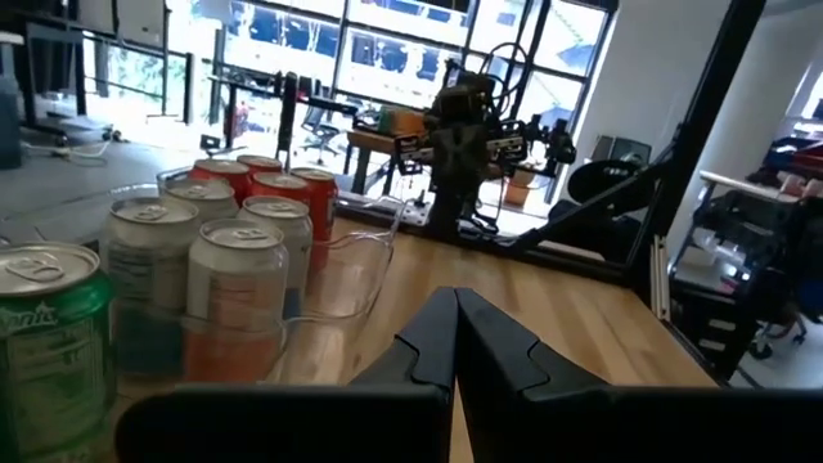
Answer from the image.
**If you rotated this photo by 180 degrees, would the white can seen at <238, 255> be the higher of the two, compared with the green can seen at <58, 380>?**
no

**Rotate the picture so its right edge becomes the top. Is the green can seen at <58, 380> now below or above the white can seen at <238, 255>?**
below

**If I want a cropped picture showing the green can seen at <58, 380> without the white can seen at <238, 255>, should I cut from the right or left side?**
right

